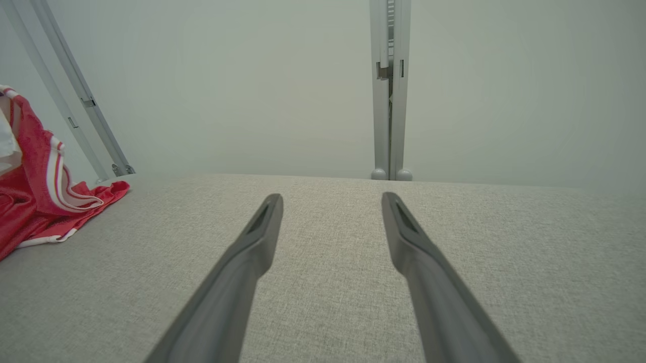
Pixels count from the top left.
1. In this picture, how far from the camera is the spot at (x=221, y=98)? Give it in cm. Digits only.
71.0
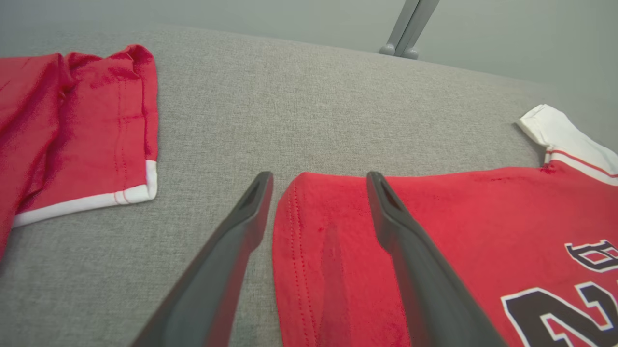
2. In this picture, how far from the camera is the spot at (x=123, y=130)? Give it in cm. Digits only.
16.3
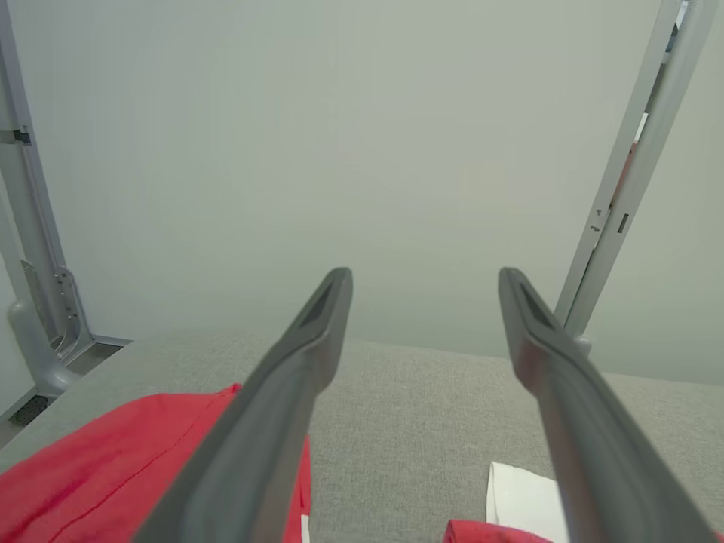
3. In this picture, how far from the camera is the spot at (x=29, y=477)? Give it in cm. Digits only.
23.2
